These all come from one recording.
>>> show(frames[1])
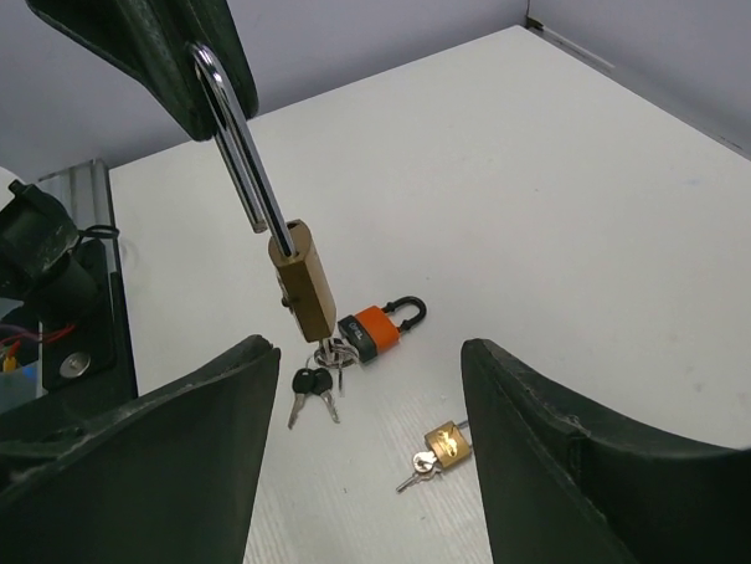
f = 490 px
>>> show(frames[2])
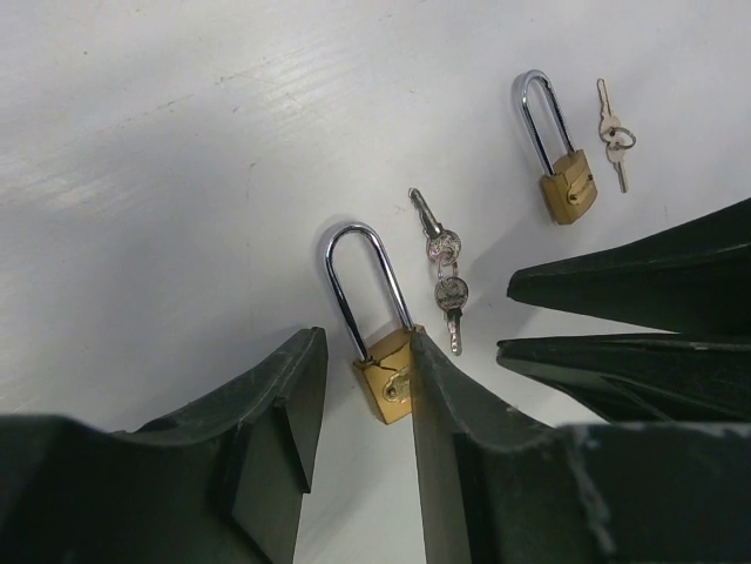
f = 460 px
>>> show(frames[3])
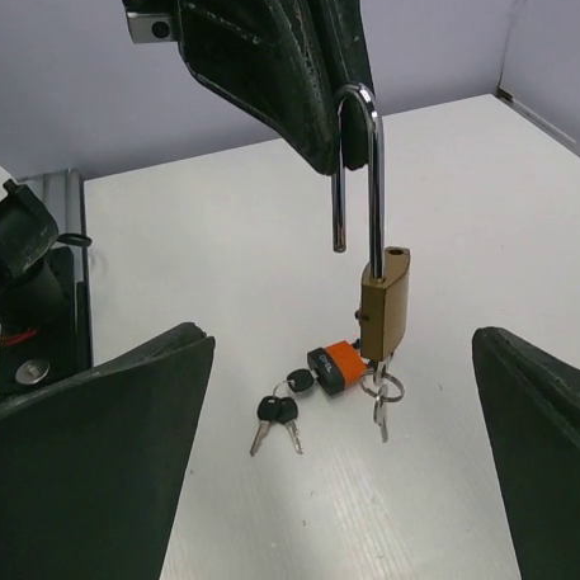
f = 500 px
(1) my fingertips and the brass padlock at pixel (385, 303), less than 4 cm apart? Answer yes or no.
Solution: Yes
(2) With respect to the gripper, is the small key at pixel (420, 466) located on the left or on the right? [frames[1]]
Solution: Right
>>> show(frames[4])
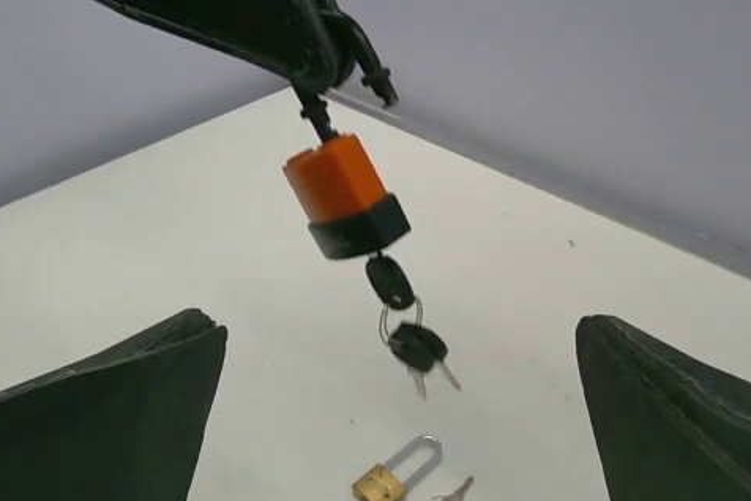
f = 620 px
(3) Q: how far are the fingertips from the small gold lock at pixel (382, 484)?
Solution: About 32.4 cm
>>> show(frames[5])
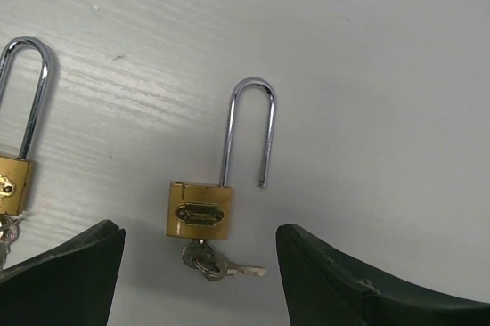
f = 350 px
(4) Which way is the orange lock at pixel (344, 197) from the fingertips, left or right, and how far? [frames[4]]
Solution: 2.0 cm left
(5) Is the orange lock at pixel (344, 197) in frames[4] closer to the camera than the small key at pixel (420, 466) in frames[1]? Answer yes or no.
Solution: Yes
